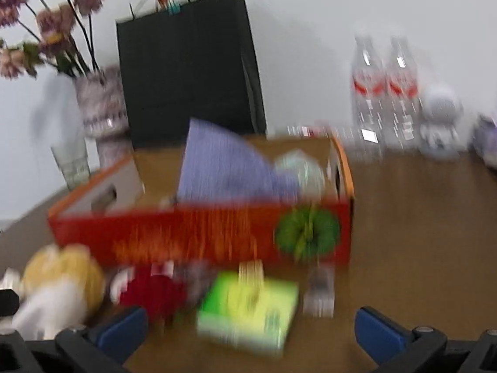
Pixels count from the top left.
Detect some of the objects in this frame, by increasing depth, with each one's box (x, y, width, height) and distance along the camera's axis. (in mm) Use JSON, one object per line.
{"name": "green box", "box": [197, 272, 101, 83], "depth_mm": 228}
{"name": "red plush toy", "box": [118, 265, 69, 58], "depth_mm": 260}
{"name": "red cardboard box", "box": [48, 136, 306, 131], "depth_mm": 302}
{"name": "purple cloth", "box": [177, 119, 123, 84], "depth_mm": 329}
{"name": "white figurine", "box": [420, 83, 43, 75], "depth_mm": 484}
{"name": "clear plastic bottle", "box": [352, 33, 34, 113], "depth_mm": 514}
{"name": "clear plastic bottle", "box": [383, 36, 38, 114], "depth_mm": 545}
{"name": "flower vase", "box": [75, 66, 58, 103], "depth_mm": 584}
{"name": "clear drinking glass", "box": [51, 137, 39, 53], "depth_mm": 644}

